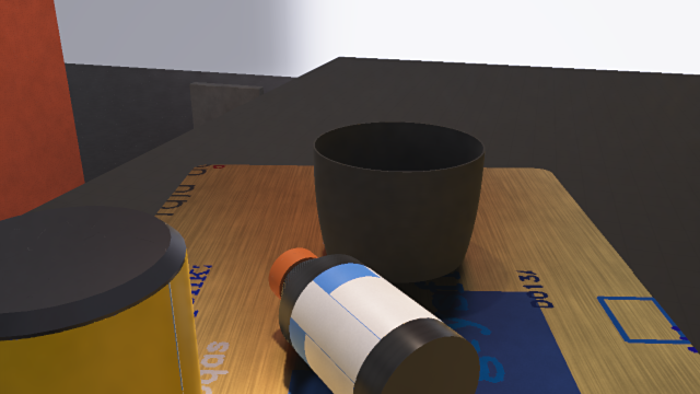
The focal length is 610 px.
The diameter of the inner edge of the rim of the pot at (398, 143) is 10.7 cm.
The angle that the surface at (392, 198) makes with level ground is 89 degrees.
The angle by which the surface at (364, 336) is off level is 38 degrees.
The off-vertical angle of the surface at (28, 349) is 0 degrees.
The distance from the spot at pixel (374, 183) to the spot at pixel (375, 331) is 12.2 cm.
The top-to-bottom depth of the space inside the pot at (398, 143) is 7.3 cm.
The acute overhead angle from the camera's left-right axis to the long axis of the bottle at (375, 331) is 58 degrees.
